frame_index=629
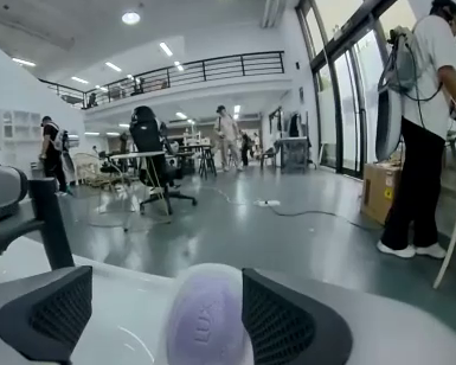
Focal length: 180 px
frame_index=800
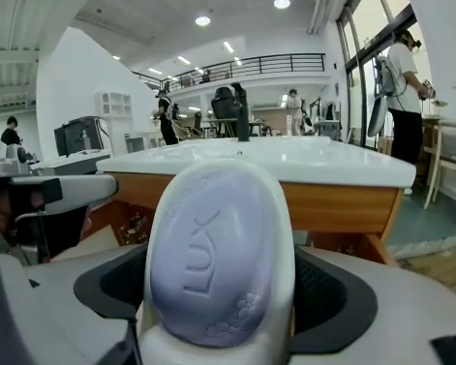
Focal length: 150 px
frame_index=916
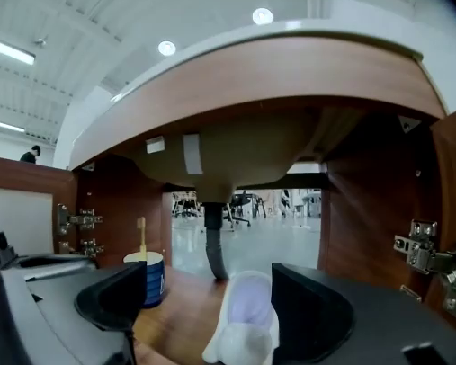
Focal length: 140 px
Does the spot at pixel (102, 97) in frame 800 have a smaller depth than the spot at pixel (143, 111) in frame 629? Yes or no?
no

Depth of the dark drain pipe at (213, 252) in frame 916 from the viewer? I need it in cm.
roughly 25 cm

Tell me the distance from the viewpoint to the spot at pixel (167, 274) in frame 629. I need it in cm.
roughly 88 cm

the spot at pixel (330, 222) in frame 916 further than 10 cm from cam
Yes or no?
yes

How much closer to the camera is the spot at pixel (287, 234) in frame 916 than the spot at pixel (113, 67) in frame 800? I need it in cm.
108 cm

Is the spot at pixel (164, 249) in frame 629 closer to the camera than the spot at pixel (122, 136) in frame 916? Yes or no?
no

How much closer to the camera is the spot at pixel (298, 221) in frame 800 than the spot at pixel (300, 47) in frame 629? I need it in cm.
392 cm

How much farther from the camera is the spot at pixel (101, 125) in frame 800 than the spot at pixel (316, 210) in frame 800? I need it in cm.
roughly 173 cm

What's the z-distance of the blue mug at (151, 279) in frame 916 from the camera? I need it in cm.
roughly 17 cm

